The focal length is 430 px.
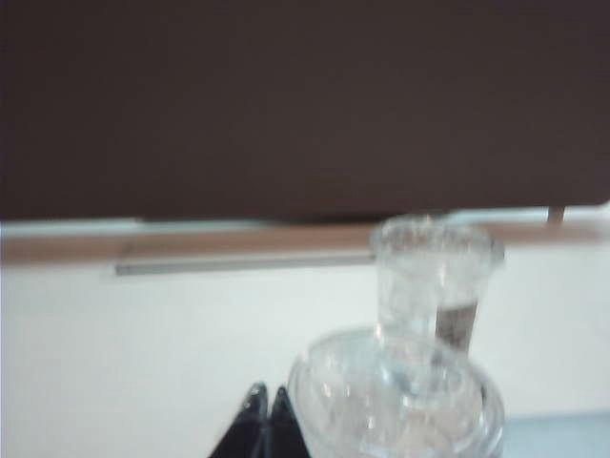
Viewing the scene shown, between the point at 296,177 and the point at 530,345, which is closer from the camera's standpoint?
the point at 530,345

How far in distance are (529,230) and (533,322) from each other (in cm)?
30.8

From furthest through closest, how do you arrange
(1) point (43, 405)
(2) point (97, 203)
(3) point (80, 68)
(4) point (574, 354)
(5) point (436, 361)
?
(2) point (97, 203)
(3) point (80, 68)
(4) point (574, 354)
(1) point (43, 405)
(5) point (436, 361)

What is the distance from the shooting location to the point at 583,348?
41.2 centimetres

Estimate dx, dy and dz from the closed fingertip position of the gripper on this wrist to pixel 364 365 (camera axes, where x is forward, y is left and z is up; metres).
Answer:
(0.107, -0.033, -0.025)

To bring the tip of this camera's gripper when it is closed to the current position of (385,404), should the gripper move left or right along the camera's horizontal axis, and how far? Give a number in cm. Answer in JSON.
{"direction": "right", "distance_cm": 4.0}

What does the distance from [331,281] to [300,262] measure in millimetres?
67

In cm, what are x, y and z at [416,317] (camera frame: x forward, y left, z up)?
(30.3, -7.2, -6.1)

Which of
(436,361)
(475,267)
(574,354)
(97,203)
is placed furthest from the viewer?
(97,203)

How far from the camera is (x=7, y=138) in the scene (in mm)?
570

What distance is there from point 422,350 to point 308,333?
0.230 meters

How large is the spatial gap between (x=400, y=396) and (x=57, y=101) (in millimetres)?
571

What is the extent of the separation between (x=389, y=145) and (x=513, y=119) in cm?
19.1

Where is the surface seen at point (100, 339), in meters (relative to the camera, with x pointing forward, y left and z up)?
(0.417, 0.203, -0.104)

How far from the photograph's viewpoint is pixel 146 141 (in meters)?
0.594

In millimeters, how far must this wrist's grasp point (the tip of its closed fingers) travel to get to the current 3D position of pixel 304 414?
93

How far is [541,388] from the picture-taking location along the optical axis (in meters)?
0.360

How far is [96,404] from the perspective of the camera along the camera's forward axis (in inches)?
13.28

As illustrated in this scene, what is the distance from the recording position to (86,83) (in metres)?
0.552

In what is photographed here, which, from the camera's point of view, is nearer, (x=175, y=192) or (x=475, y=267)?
(x=475, y=267)

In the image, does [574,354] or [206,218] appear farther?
[206,218]

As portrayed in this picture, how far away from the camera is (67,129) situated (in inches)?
22.59

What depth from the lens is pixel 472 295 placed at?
294mm

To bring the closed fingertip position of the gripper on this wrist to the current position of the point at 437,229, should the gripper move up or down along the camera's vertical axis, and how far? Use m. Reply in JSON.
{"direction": "up", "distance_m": 0.038}

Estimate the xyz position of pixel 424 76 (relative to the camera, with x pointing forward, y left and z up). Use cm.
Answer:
(60.5, -15.5, 21.4)

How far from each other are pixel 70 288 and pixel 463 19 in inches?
23.56

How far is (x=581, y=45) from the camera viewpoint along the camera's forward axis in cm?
61.0
